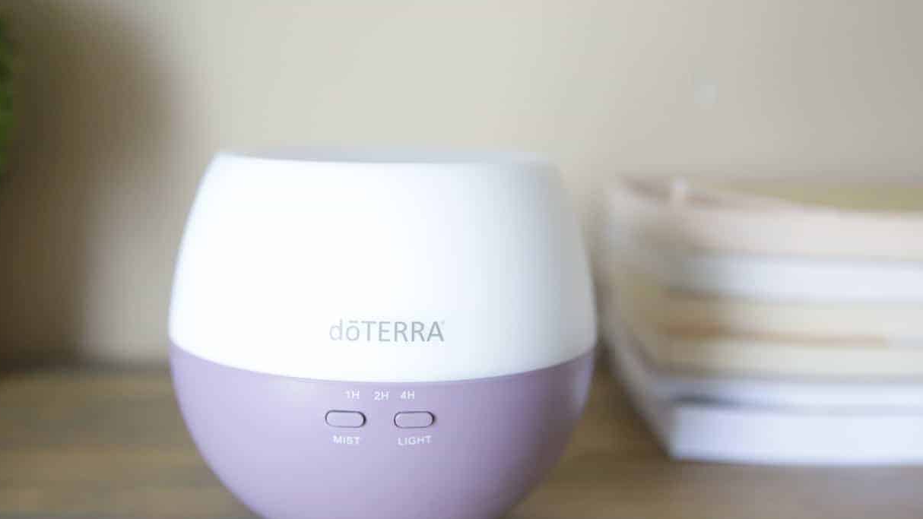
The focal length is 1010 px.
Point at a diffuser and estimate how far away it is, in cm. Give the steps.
Pixel: (379, 339)
Edges: (169, 335), (594, 343)
Size in pixels = sqrt((594 - 169)^2 + (343 - 335)^2) = 425 px
Actual size ≈ 13.4 cm
Depth = focal length * actual size / size in pixels = 1010 * 13.4 / 425 = 31.8 cm
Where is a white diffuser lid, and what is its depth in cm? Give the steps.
Pixel: (383, 267)
Edges: (180, 263), (586, 270)
Size in pixels = sqrt((586 - 180)^2 + (270 - 263)^2) = 406 px
Actual size ≈ 12.8 cm
Depth = focal length * actual size / size in pixels = 1010 * 12.8 / 406 = 31.8 cm
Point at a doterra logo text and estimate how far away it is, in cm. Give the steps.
Pixel: (387, 330)
Edges: (329, 330), (442, 332)
Size in pixels = sqrt((442 - 329)^2 + (332 - 330)^2) = 113 px
Actual size ≈ 3.4 cm
Depth = focal length * actual size / size in pixels = 1010 * 3.4 / 113 = 30.4 cm
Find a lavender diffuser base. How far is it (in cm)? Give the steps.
Pixel: (381, 450)
Edges: (195, 441), (559, 450)
Size in pixels = sqrt((559 - 195)^2 + (450 - 441)^2) = 364 px
Actual size ≈ 11.8 cm
Depth = focal length * actual size / size in pixels = 1010 * 11.8 / 364 = 32.7 cm
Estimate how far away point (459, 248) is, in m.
0.32
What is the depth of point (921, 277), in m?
0.43
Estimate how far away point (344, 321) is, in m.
0.31
